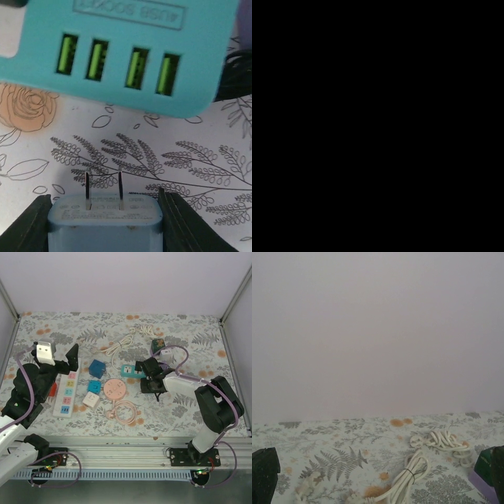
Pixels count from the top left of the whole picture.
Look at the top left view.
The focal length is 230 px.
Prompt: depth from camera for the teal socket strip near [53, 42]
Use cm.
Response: Approx. 6.6 cm.

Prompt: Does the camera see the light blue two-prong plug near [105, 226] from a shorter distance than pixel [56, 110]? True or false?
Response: True.

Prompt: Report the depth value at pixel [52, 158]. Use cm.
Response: Approx. 9.9 cm.

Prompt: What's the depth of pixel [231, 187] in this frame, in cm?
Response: Approx. 10.3 cm.

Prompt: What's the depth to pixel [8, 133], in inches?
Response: Approx. 3.8 in.

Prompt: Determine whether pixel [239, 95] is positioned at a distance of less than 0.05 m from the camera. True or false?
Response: False.

